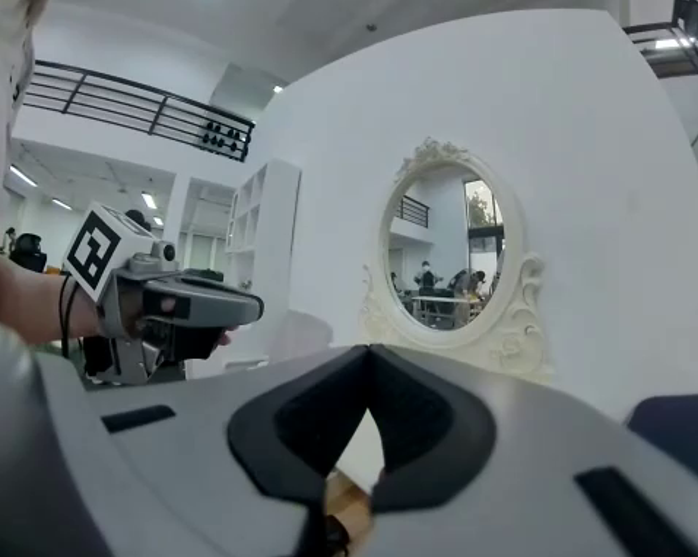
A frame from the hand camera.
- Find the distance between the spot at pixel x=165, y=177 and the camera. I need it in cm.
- The z-distance from the camera to the spot at pixel x=165, y=177 is 247.6 centimeters.
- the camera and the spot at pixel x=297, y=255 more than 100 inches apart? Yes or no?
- No.
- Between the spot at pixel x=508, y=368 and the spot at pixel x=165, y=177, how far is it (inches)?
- The direct distance between the spot at pixel x=165, y=177 and the spot at pixel x=508, y=368 works out to 157.0 inches.
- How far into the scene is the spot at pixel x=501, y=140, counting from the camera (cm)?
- The distance from the camera to the spot at pixel x=501, y=140 is 49.0 centimeters.
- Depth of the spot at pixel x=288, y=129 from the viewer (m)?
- Measured from the camera, the spot at pixel x=288, y=129 is 1.763 meters away.
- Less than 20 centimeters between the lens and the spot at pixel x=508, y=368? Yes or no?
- No.
